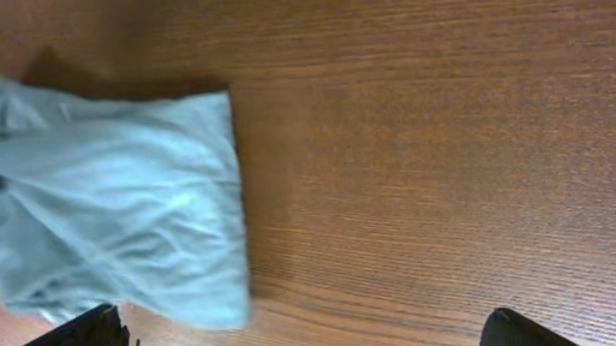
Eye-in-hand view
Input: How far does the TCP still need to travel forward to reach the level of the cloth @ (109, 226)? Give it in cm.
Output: 16.5 cm
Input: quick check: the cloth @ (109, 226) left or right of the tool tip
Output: left
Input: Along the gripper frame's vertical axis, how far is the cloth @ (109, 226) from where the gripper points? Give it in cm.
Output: down by 7.1 cm
